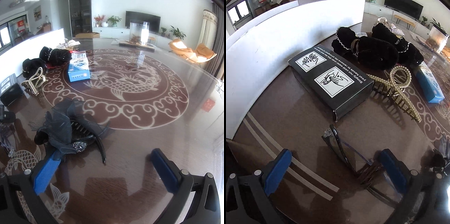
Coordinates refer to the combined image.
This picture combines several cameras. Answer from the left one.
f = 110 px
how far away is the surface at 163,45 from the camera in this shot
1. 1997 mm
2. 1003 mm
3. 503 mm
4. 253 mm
1

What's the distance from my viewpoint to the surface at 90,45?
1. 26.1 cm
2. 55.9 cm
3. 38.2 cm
3

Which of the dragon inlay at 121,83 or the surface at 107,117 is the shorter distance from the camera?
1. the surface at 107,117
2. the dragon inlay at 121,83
1

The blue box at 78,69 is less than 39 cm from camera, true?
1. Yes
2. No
1

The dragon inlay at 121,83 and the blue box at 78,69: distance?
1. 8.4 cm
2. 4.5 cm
1

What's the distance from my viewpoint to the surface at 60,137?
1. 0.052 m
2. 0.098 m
2

